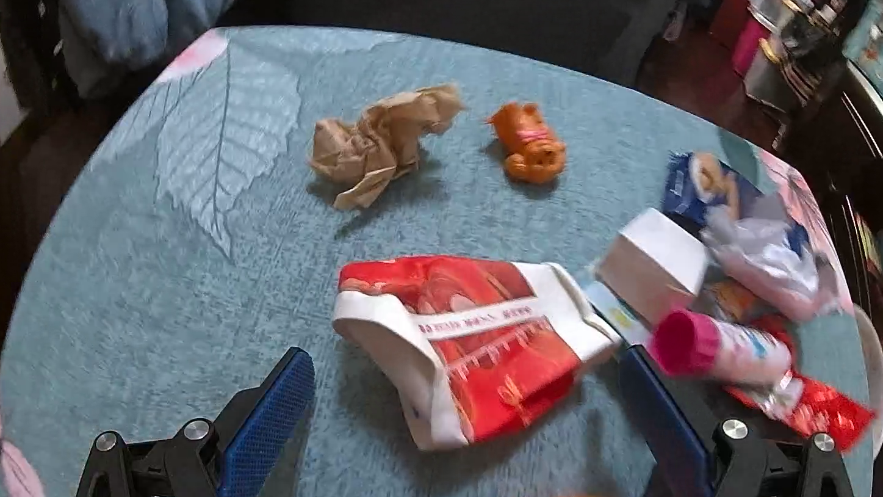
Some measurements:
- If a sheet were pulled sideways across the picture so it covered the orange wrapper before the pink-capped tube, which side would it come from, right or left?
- left
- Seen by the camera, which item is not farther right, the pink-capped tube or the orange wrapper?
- the orange wrapper
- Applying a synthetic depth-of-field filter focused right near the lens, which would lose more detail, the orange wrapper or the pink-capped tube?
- the orange wrapper
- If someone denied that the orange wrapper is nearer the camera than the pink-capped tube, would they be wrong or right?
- right
